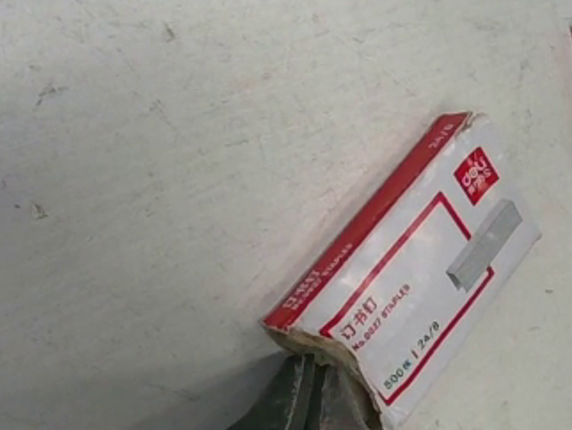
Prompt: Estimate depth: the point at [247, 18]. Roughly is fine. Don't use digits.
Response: fourteen centimetres

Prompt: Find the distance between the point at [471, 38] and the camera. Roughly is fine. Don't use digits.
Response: seventeen centimetres

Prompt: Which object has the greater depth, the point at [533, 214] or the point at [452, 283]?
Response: the point at [533, 214]

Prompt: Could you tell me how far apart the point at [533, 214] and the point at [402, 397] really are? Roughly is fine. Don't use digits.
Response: seven centimetres

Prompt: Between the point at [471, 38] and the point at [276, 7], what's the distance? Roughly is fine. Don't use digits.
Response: five centimetres

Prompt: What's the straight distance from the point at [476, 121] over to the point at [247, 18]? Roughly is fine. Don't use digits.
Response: six centimetres

